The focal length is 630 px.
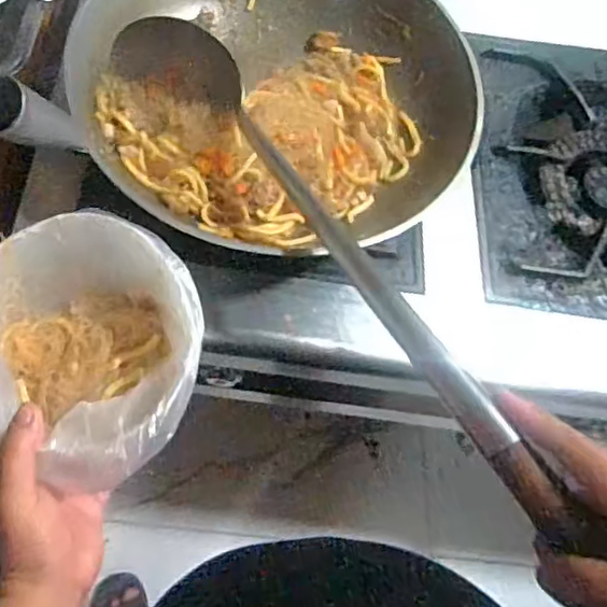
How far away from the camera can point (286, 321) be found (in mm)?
532

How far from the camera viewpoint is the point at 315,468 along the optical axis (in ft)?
4.571

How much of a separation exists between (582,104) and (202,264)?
422mm

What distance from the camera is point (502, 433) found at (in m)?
0.365

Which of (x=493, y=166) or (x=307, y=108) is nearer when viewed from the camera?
(x=307, y=108)

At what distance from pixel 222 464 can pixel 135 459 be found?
1037mm

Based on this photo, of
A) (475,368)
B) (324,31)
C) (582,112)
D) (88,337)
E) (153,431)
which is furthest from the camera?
(475,368)

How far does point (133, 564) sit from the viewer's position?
1312 mm

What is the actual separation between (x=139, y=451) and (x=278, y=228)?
0.206 metres

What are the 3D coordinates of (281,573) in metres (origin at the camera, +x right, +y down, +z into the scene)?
(-0.019, 0.165, 0.439)

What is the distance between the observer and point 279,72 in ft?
1.904

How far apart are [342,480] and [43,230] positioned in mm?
1098

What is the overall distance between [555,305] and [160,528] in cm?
100.5

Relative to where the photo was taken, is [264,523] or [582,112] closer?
[582,112]

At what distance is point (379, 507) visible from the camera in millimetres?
1390

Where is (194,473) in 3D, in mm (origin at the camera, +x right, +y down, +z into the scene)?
(-233, 338, 1358)

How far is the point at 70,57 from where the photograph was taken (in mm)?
463

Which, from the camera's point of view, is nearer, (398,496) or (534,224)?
(534,224)

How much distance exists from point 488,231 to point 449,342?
0.582m

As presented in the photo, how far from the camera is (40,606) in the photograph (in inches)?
13.81

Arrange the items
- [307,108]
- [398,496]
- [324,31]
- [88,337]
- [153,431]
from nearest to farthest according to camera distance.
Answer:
[153,431]
[88,337]
[307,108]
[324,31]
[398,496]

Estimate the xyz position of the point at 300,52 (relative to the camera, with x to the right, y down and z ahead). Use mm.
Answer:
(-2, -249, 606)

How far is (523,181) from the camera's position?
0.629m
